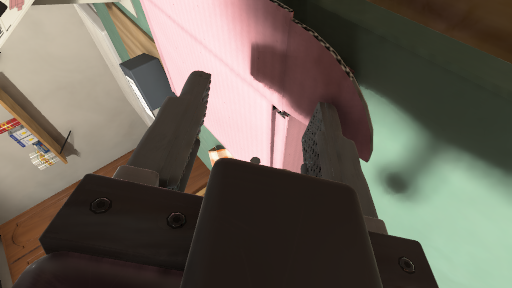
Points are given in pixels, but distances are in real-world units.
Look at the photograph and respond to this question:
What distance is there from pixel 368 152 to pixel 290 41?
0.075 metres

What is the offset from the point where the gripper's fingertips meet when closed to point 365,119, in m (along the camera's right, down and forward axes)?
(0.054, 0.008, -0.014)

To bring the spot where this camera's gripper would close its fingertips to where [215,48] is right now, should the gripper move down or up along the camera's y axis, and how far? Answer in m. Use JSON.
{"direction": "up", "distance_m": 0.057}

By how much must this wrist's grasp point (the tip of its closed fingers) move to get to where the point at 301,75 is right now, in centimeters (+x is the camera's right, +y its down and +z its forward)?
(2.3, -1.9, 0.0)

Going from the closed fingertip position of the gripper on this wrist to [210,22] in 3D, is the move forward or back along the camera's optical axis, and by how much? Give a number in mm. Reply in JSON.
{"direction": "forward", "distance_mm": 50}

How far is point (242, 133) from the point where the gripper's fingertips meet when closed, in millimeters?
127

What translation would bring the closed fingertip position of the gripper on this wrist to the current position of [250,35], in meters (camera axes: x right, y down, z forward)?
(-0.006, -0.048, 0.017)

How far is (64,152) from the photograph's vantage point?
93.13 inches

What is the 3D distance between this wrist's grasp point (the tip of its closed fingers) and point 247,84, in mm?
63

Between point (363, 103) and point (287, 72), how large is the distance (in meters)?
0.049

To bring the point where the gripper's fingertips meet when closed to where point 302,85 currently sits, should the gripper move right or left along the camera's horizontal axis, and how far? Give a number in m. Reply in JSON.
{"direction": "right", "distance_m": 0.025}

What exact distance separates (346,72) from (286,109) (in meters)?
0.060

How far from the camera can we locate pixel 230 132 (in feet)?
1.026

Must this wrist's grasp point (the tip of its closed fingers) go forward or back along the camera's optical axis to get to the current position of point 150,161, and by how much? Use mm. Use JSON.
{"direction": "back", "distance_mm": 66}

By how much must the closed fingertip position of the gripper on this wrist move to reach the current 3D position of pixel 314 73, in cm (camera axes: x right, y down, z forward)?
(2.9, -1.8, -0.8)

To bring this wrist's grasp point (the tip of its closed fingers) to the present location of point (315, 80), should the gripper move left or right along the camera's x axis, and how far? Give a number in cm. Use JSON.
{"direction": "right", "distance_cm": 3.0}

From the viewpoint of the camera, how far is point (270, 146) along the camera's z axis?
0.805ft

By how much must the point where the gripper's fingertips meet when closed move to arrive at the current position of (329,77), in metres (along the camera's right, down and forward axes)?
(0.035, -0.014, -0.014)

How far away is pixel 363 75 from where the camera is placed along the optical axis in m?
0.220

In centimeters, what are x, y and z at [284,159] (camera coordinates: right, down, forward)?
(2.5, 1.4, 24.4)
